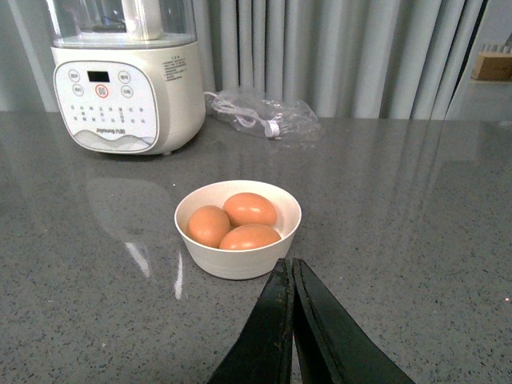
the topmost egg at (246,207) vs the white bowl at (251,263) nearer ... white bowl
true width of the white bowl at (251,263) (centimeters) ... 11
